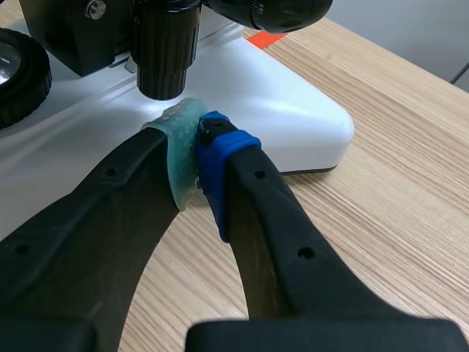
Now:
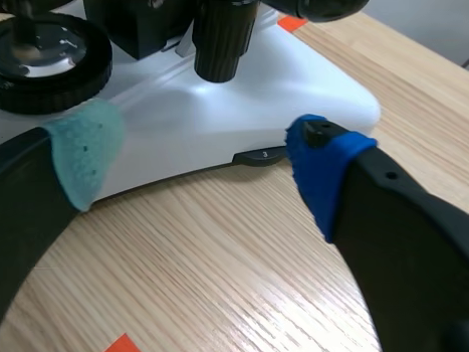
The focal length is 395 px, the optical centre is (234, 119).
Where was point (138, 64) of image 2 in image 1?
[82, 81]
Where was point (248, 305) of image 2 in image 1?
hidden
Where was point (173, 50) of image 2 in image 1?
[122, 66]
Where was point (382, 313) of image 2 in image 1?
on the gripper
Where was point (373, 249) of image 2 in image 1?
on the gripper
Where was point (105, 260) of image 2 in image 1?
hidden
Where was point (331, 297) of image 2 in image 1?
hidden
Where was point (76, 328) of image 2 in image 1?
out of view
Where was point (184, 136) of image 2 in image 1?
hidden
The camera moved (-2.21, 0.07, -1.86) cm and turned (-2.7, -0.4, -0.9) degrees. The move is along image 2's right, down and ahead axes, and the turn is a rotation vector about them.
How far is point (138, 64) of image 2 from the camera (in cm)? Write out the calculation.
Match in image 1: (82, 81)
Lens distortion: small
Without the rotation = (82, 81) rotated by (2.7, 0.4, 0.9) degrees = (85, 60)
Parallax in x = 85 − 138 = -53 px
Pixels from centre = 85 − 234 = -149 px
Depth = (focal length × move right − pixels from centre × move ahead) ÷ parallax = (395 × (-2.21) − (-149) × (-1.86)) ÷ (-53) = (-872.95 − 277.14) ÷ (-53) = -1150.09 ÷ (-53) = 21.7 cm
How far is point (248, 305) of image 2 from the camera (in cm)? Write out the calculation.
Match in image 1: hidden, so can't triangulate
Estimated depth ≈ 20.9 cm
